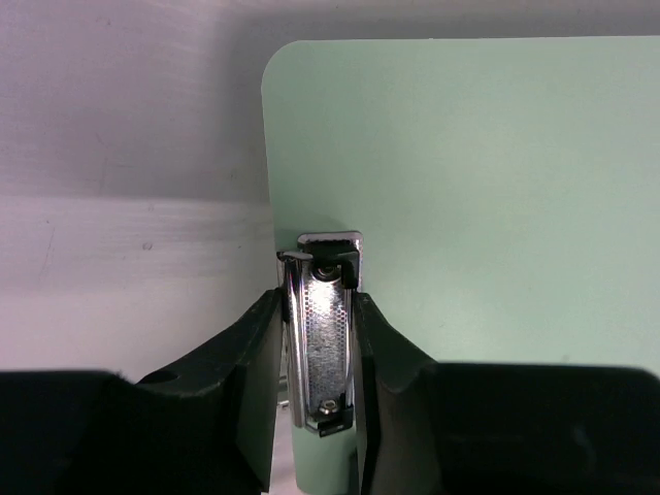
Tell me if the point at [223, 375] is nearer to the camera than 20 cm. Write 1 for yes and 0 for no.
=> 1
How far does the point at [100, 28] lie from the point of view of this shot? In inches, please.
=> 4.1 in.
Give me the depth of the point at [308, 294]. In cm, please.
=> 14.9 cm.
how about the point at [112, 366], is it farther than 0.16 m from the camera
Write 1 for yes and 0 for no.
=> 1
